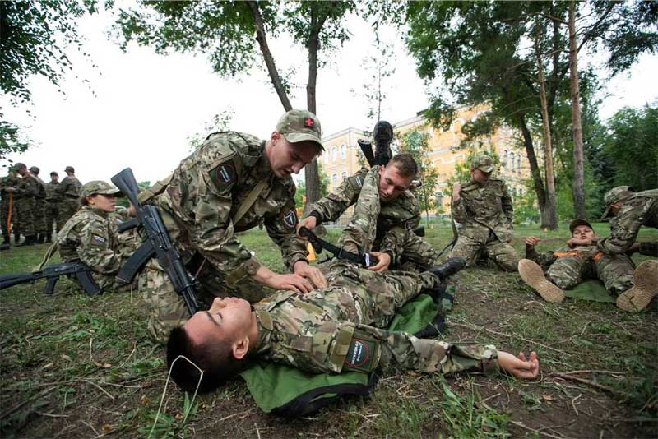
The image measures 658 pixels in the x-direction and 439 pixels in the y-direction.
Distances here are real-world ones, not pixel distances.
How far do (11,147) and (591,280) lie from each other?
7866 millimetres

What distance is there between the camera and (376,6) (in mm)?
9953

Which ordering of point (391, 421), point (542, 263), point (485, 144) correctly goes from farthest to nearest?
1. point (485, 144)
2. point (542, 263)
3. point (391, 421)

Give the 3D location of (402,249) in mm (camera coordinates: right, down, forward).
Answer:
(1035, 422, 4348)

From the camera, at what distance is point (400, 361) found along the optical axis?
197 cm

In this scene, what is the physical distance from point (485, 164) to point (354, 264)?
3.61 meters

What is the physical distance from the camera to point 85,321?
308 cm

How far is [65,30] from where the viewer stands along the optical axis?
6.39 m

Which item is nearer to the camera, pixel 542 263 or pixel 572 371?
pixel 572 371

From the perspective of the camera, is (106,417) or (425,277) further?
(425,277)

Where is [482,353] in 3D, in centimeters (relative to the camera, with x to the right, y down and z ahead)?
(97, 85, 195)

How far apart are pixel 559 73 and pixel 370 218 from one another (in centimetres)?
1356

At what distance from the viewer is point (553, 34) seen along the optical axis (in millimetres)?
11133

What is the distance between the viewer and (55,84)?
5.91 metres

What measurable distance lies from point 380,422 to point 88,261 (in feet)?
13.9

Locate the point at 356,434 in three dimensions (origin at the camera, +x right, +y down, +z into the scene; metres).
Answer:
(0.14, 1.07, 1.53)

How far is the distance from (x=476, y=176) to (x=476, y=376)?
445 centimetres

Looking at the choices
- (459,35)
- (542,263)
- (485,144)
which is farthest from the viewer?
(485,144)

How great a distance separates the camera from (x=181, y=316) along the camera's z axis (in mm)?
2553

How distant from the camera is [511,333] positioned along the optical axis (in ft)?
8.46

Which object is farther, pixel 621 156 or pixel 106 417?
pixel 621 156

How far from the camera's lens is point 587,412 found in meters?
1.60

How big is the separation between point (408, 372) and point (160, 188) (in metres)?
2.64
